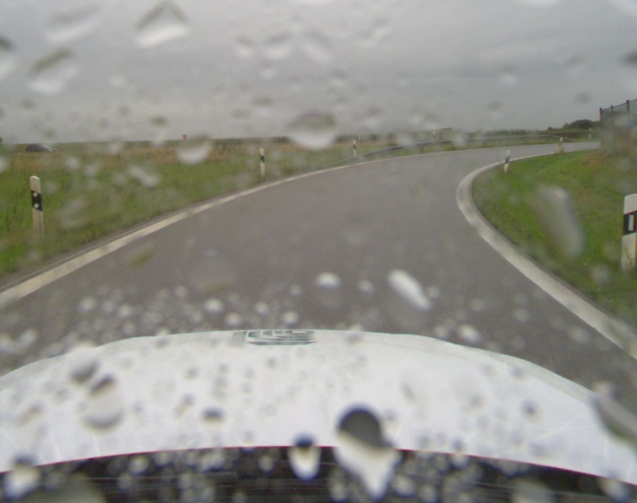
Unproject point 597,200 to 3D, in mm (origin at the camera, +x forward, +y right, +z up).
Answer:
(11962, 6080, 1194)

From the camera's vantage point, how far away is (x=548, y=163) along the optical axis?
23707 mm

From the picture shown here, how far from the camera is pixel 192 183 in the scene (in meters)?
14.8

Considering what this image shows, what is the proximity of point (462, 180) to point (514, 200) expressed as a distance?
466cm

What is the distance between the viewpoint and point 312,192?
13158 mm

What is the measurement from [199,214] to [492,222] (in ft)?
17.4

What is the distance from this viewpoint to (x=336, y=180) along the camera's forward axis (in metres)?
16.2

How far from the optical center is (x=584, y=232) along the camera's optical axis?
836cm

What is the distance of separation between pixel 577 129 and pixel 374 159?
154ft

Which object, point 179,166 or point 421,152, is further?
point 421,152

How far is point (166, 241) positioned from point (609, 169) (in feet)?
40.9

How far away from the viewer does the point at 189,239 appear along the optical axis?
7357 mm

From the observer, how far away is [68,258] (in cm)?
616

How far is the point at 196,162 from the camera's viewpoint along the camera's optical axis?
879 inches

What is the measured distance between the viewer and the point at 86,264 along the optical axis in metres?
5.91

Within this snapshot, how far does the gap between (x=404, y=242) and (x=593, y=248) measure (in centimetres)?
235

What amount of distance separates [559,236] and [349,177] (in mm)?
9782

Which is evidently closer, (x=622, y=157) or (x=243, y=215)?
(x=243, y=215)

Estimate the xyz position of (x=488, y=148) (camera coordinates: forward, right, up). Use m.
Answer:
(34.83, 11.23, 6.94)

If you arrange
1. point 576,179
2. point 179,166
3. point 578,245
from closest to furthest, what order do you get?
point 578,245 < point 576,179 < point 179,166

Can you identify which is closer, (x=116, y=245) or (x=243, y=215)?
(x=116, y=245)

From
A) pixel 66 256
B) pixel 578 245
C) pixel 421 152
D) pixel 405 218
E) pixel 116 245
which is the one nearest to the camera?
pixel 66 256

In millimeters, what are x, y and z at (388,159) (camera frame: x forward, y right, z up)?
(25659, 3397, 4605)
